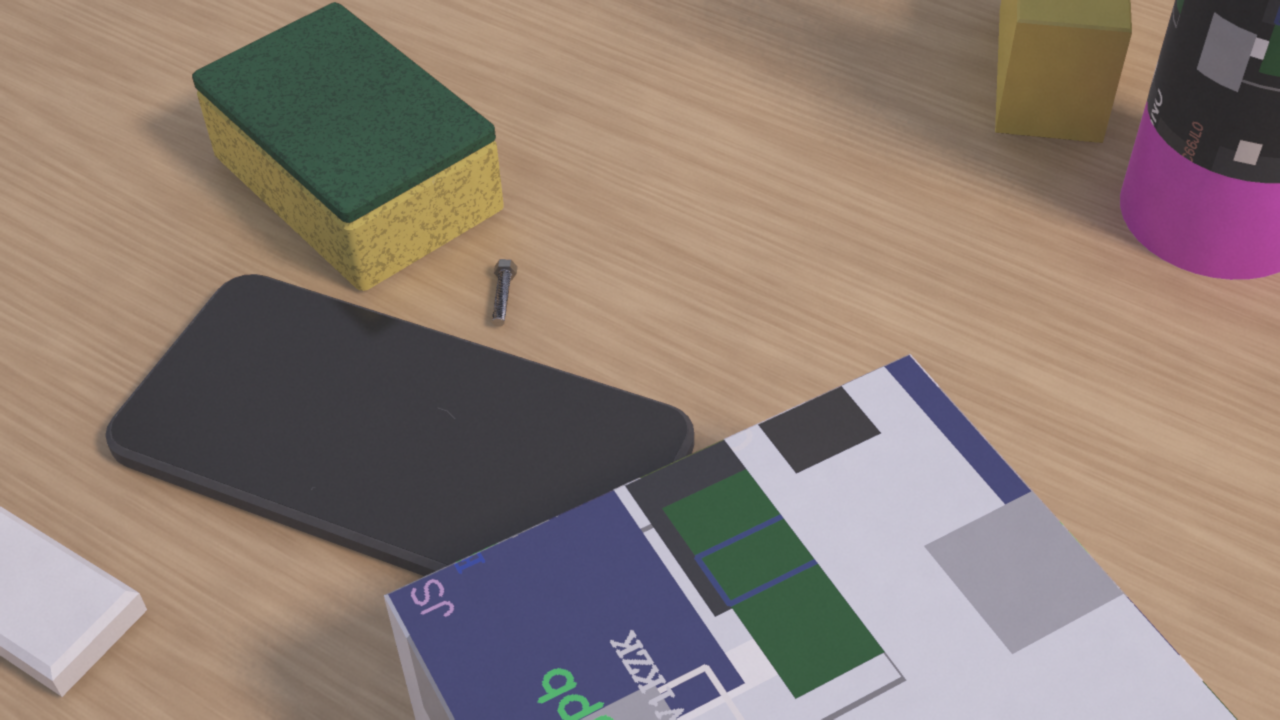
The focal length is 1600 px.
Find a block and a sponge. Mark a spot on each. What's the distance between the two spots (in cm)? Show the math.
Block: at (1060, 66), depth ≈ 50.9 cm
Sponge: at (351, 143), depth ≈ 48.2 cm
Difference in the image plane ≈ 22.3 cm
Depth difference = 50.9 - 48.2 = 2.7 cm
Total distance = √(difference in the image plane² + depth difference²) = √(22.3² + 2.7²) = 22.5 cm
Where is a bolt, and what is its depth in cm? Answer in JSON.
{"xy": [502, 290], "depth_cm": 48.4}
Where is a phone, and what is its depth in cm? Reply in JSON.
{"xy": [380, 427], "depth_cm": 44.6}
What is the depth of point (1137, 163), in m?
0.49
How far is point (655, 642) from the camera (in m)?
0.34
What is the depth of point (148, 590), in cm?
42.2
